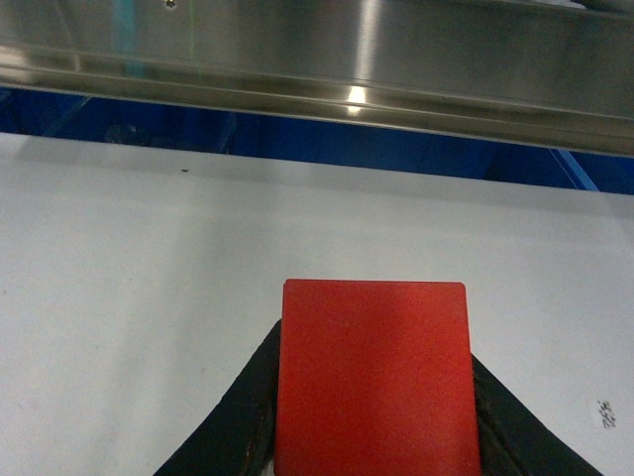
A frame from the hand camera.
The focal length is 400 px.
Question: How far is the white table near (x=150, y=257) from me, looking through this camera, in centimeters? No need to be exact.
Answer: 32

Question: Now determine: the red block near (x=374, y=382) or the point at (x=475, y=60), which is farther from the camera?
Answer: point at (x=475, y=60)

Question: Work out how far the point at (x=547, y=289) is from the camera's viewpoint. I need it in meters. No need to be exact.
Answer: 0.35

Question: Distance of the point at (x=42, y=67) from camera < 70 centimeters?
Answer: yes

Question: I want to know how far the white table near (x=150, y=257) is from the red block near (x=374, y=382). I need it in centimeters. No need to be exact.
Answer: 29

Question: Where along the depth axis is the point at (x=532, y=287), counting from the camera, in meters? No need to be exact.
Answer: 0.35

